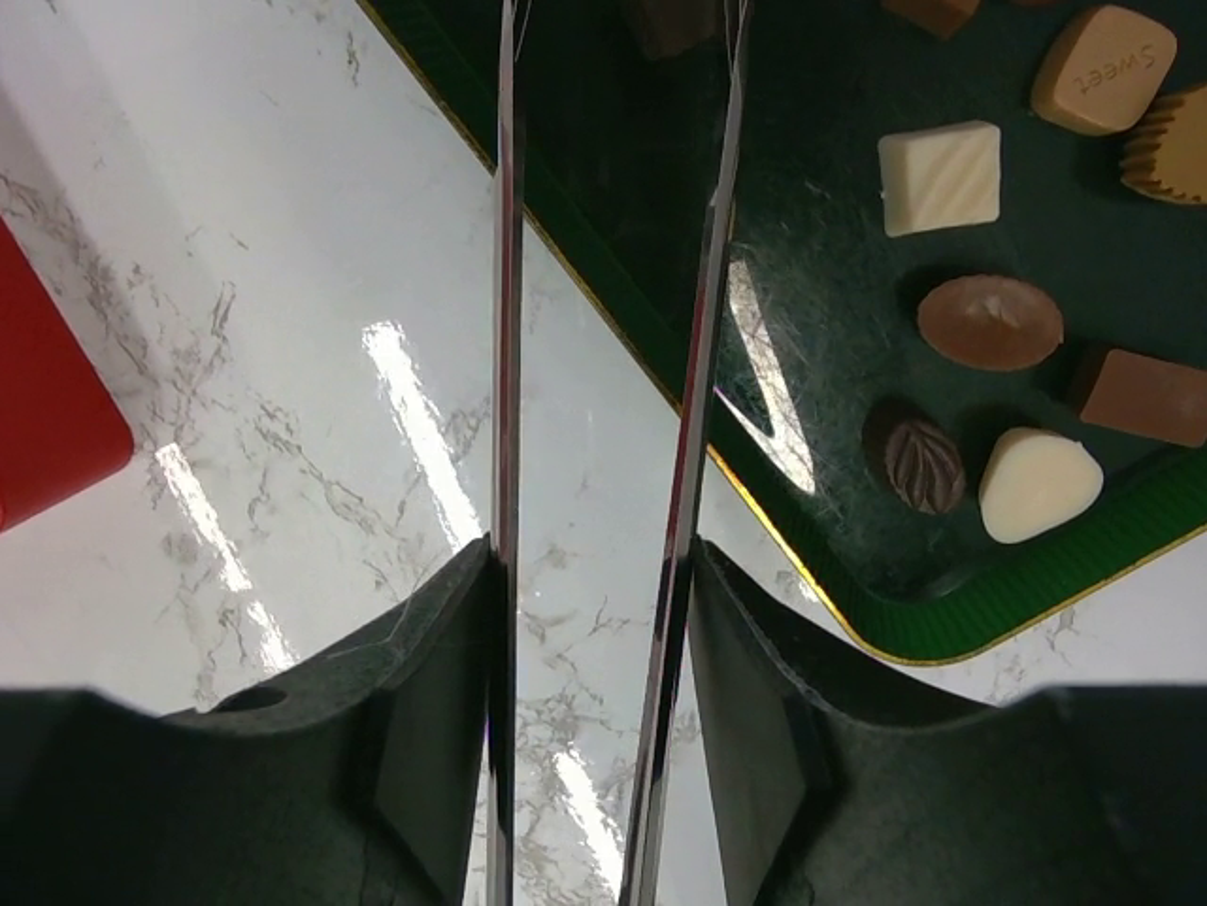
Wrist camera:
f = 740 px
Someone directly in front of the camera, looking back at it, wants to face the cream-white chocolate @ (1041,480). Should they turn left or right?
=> left
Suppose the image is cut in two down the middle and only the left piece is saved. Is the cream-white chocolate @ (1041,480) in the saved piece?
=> no
